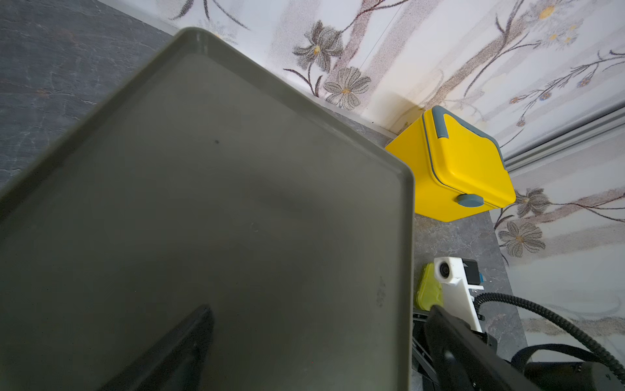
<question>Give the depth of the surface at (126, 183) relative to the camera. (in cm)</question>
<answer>The camera depth at the surface at (126, 183) is 10.1 cm.</answer>
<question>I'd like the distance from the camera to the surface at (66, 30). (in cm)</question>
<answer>Along the camera's viewing axis, the surface at (66, 30) is 30.3 cm out.</answer>
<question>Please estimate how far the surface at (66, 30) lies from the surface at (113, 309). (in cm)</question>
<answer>The direct distance between the surface at (66, 30) and the surface at (113, 309) works out to 43.0 cm.</answer>
